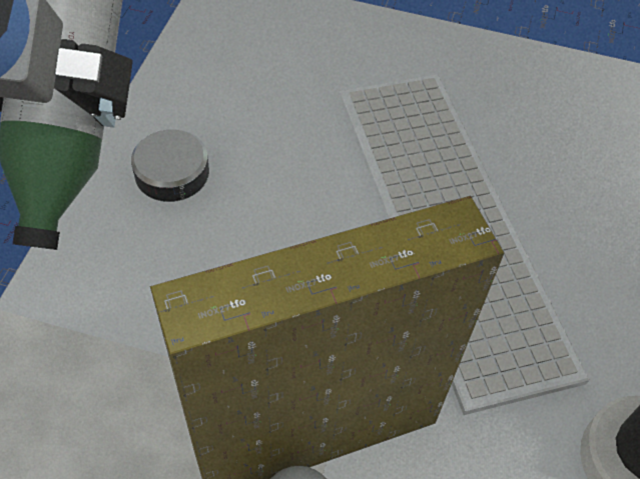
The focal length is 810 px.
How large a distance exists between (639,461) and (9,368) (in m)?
0.588

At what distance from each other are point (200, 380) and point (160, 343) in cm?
30.3

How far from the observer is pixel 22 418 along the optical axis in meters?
0.759

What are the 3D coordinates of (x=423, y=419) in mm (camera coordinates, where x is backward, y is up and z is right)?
(-746, -166, 95)

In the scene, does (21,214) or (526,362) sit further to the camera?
(526,362)

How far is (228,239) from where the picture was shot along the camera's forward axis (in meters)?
0.884

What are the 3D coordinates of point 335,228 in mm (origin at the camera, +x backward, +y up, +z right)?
(-898, 12, 17)

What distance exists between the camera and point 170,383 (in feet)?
2.573

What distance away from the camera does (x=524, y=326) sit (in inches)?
32.14

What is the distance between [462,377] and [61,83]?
1.616 feet

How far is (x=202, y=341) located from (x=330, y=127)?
54.4cm

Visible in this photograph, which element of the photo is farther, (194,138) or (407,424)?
(194,138)

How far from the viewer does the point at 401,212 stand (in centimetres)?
89.6

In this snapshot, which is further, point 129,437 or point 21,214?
point 129,437

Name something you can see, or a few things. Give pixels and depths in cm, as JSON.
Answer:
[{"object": "keyboard", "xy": [444, 167], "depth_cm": 93.1}, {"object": "can", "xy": [170, 165], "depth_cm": 89.5}, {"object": "box", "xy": [327, 340], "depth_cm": 53.8}]

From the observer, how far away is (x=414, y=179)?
0.920m

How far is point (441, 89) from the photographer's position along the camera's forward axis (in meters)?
1.006

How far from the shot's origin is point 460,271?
0.526 metres
